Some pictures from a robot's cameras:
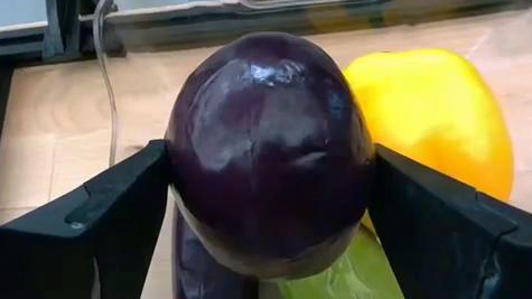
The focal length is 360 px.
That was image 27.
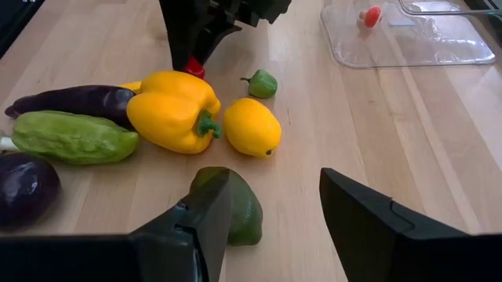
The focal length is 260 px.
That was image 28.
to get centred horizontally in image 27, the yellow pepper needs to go left.
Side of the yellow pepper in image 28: left.
